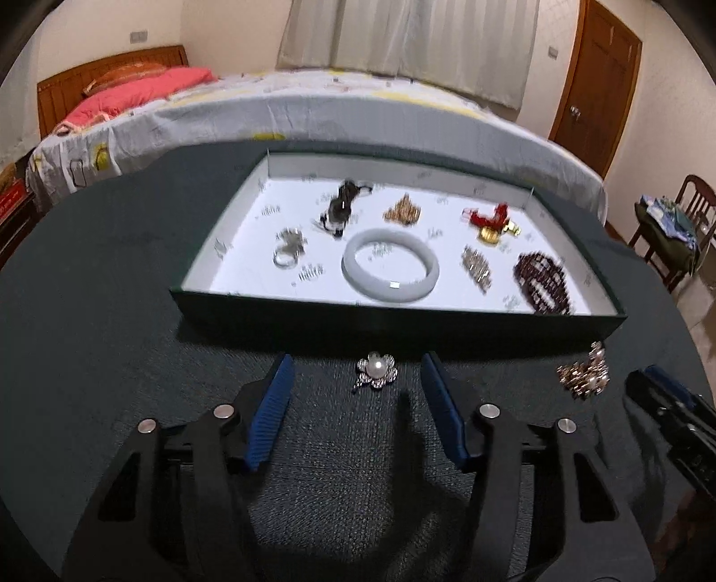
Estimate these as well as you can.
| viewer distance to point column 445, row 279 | 20 cm |
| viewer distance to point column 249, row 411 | 8 cm |
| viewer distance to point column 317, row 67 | 136 cm |
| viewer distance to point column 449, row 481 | 10 cm |
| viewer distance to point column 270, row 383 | 9 cm |
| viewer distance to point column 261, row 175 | 26 cm |
